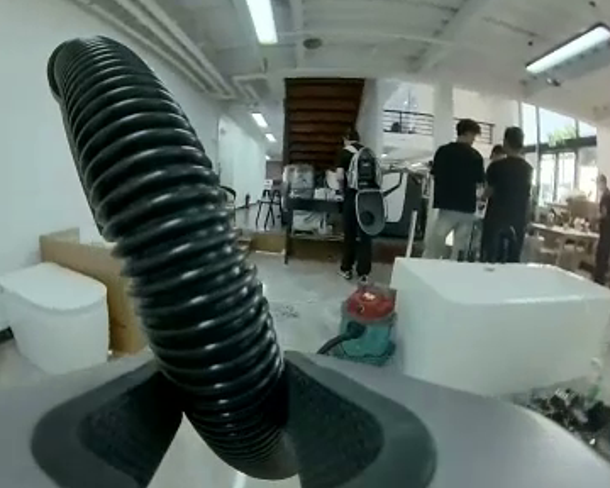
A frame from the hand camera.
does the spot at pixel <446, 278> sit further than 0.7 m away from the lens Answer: yes
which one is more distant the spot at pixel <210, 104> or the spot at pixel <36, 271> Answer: spot at pixel <210, 104>
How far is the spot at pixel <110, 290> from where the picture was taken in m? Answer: 1.14
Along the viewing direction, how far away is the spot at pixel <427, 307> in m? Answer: 1.30
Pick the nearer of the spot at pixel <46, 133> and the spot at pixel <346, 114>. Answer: spot at pixel <46, 133>
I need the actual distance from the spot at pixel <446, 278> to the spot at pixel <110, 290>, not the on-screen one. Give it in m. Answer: 1.88
